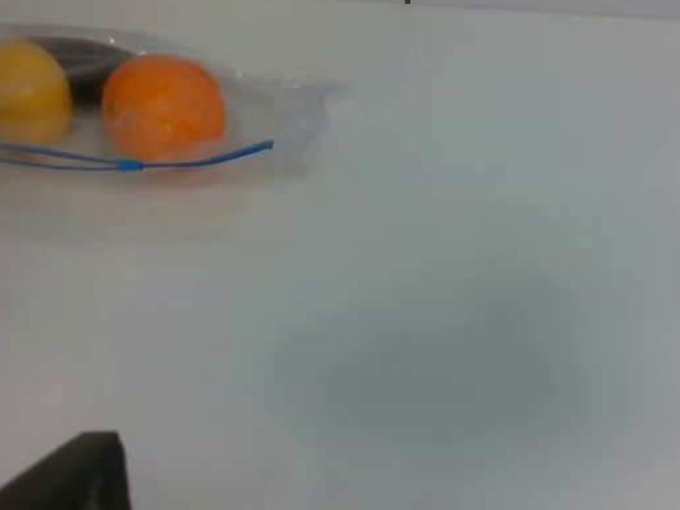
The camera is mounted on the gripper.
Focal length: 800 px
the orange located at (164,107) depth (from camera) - 20.0 inches
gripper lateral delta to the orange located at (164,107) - left: 5.5 inches
